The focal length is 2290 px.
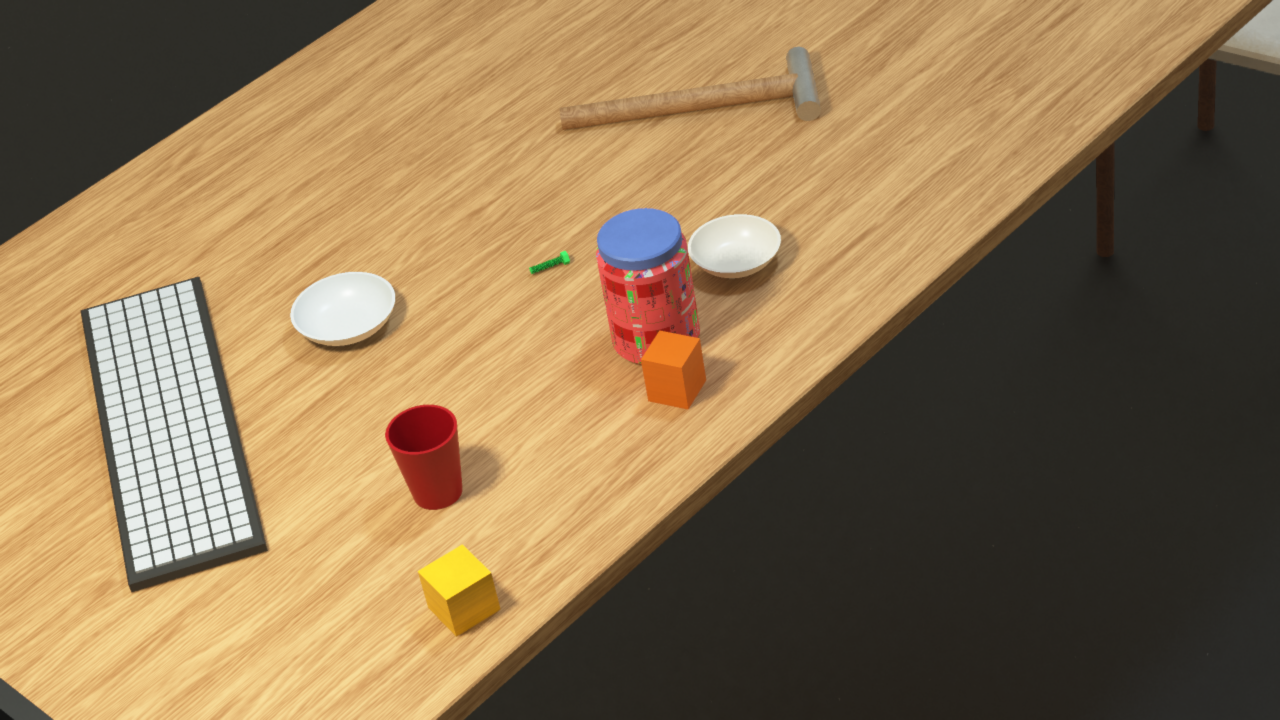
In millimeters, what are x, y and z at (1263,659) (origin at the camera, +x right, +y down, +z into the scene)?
(826, 397, 3037)

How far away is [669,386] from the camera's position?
2194 mm

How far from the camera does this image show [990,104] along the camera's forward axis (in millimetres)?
2514

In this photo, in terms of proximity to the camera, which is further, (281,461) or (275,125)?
(275,125)

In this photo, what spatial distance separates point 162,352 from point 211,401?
0.105 meters

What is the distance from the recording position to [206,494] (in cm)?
218.2

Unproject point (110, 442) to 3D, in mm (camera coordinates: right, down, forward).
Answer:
(-523, 81, 2262)

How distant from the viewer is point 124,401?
2.307 m

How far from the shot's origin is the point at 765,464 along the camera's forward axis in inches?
135.64

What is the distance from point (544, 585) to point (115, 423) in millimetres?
509

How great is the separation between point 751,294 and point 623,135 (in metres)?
0.331

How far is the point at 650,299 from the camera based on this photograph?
219.9cm

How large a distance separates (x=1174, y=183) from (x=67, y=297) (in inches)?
80.16

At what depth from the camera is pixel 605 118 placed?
2569 millimetres

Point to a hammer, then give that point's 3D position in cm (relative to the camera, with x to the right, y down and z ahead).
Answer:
[707,97], at (7.5, -29.4, 256.2)

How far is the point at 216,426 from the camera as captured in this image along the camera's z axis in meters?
2.257

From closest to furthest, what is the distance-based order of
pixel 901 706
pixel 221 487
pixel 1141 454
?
pixel 221 487
pixel 901 706
pixel 1141 454

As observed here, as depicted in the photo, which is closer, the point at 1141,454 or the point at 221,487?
the point at 221,487

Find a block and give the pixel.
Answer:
[673,369]
